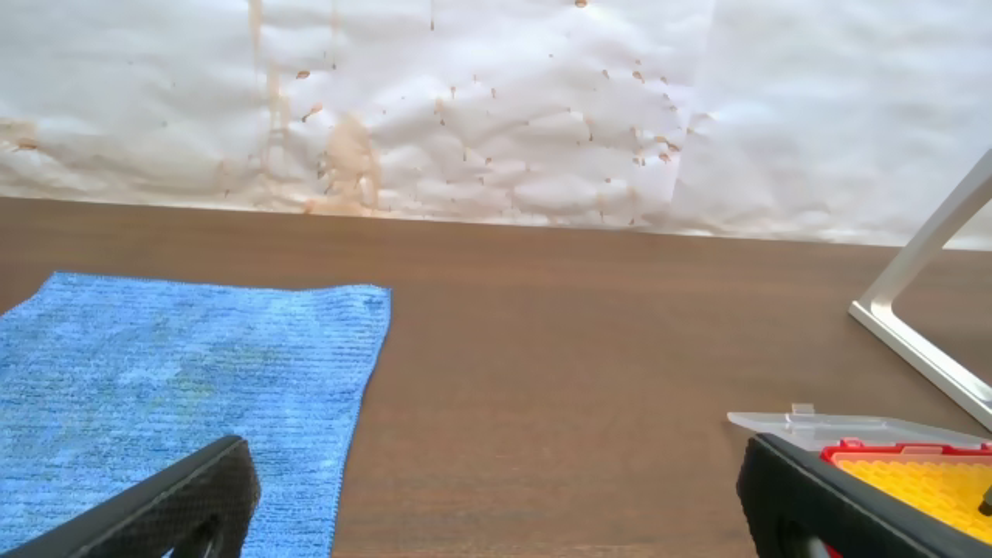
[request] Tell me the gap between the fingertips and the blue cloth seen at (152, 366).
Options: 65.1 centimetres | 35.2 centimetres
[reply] 35.2 centimetres
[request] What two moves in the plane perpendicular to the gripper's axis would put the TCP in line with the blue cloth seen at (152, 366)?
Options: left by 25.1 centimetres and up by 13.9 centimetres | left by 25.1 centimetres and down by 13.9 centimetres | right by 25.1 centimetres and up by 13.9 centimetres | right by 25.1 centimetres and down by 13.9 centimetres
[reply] left by 25.1 centimetres and down by 13.9 centimetres
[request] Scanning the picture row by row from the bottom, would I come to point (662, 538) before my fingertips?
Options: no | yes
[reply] yes
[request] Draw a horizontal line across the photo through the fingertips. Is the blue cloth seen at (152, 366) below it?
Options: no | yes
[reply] no
